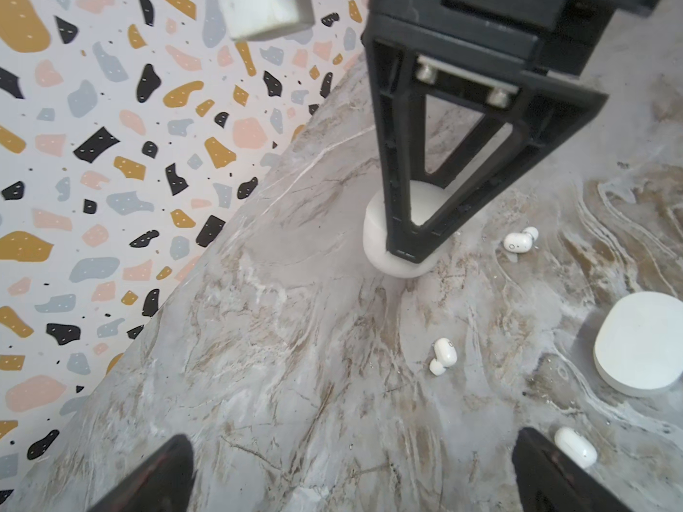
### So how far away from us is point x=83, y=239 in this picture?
approx. 48.5 cm

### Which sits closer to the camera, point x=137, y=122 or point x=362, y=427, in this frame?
point x=362, y=427

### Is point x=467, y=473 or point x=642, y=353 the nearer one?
point x=642, y=353

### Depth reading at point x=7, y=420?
approx. 47.8 cm

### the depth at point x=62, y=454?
approx. 47.2 cm

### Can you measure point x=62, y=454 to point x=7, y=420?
approx. 9.4 cm

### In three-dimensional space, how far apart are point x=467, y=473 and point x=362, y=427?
approx. 8.7 cm

